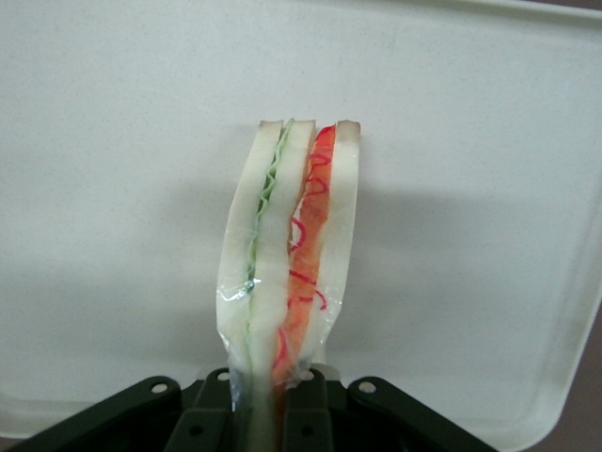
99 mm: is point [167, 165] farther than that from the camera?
yes
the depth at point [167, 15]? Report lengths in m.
About 0.170 m from the camera.
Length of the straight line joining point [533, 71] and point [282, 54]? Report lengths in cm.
I get 12.7 cm.
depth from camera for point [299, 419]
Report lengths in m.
The depth is 0.090 m.
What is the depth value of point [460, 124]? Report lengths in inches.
Roughly 7.4 in.
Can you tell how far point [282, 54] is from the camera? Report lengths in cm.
Close to 17.6 cm.
